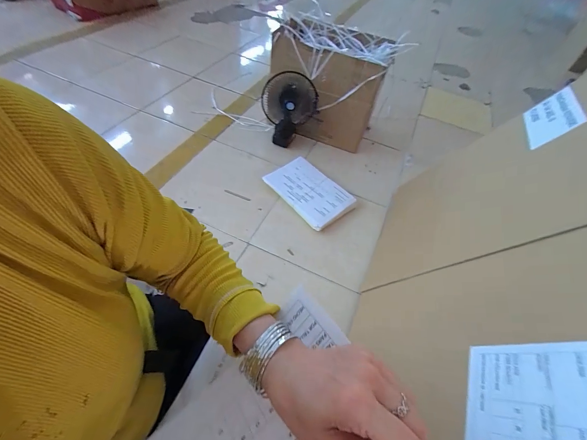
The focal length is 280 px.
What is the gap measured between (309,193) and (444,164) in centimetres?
49.4

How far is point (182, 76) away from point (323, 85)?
1065mm

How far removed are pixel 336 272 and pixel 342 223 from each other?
0.20 metres

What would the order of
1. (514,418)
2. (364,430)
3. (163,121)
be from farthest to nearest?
(163,121)
(514,418)
(364,430)

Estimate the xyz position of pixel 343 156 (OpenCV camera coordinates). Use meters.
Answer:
(0.227, -0.292, 1.268)

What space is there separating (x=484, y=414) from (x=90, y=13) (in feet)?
9.99

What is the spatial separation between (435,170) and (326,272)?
1.866 ft

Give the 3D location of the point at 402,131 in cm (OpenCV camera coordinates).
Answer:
(56.0, -45.7, 144.2)

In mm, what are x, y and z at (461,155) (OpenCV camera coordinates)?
(572, -220, 955)

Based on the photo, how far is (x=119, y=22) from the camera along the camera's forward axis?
204.5cm

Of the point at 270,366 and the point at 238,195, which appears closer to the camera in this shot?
the point at 270,366

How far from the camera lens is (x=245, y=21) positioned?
2.25 m

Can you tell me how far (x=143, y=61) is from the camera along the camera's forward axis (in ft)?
5.87

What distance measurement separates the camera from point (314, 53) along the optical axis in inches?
41.49

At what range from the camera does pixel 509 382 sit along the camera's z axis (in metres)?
0.38

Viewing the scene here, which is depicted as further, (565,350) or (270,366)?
(565,350)

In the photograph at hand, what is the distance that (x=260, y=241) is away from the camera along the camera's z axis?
3.056 ft

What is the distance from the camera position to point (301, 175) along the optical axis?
111.8cm

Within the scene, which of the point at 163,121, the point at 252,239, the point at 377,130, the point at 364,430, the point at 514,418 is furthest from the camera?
the point at 377,130

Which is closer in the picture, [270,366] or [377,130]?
[270,366]

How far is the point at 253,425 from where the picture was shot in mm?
270

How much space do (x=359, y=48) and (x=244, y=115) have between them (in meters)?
0.58

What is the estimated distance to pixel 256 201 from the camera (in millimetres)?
1041
